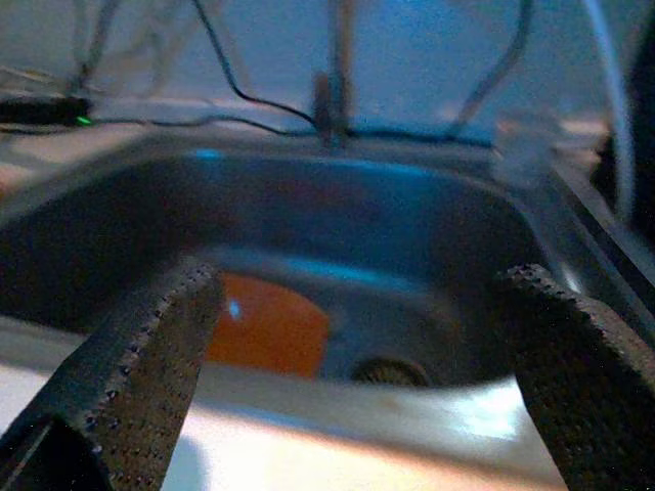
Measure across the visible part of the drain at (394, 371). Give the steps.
Actual size ~ 7.8 cm
Edge pixels: (355, 369), (425, 374)
Size in the image = sqrt((425 - 355)**2 + (374 - 369)**2) = 70 px
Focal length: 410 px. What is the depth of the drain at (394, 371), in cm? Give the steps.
Distance = focal length * actual size / size in the image = 410 * 7.8 / 70 = 45.7 cm
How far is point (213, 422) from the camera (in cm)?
18.0
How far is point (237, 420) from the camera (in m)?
0.18
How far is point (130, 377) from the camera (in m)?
0.06
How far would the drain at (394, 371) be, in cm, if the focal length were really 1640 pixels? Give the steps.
Distance = focal length * actual size / size in the image = 1640 * 7.8 / 70 = 182.7 cm
